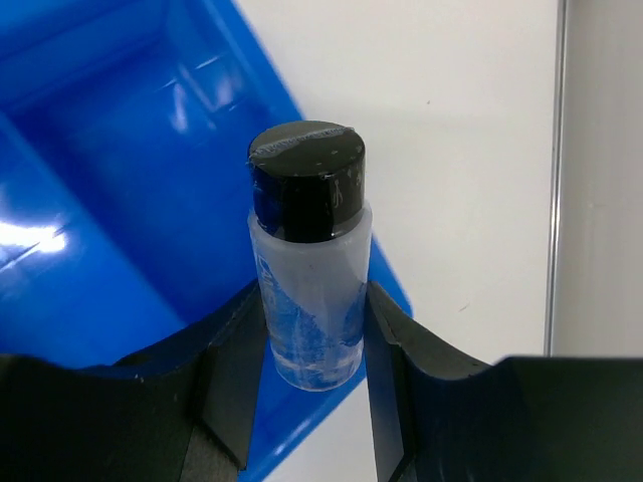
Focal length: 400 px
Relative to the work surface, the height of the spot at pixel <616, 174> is twenty-eight millimetres.
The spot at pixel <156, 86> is zero millimetres above the work surface.
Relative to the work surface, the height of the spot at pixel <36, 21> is sixty-three millimetres.
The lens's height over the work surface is two hundred thirty-six millimetres.
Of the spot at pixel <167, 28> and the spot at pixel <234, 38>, the spot at pixel <234, 38> is higher.
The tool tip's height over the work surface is one hundred four millimetres.
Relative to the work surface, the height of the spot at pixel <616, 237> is thirty-one millimetres.
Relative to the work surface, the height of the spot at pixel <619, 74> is twenty-six millimetres.
